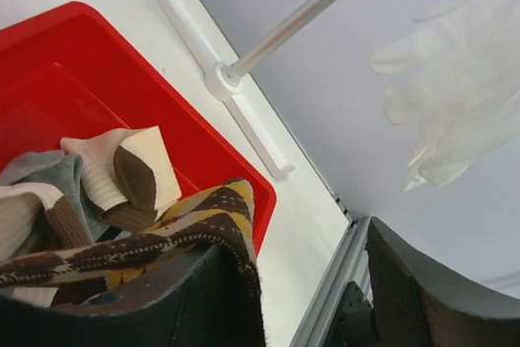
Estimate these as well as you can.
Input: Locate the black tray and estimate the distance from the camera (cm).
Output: No black tray in this image.
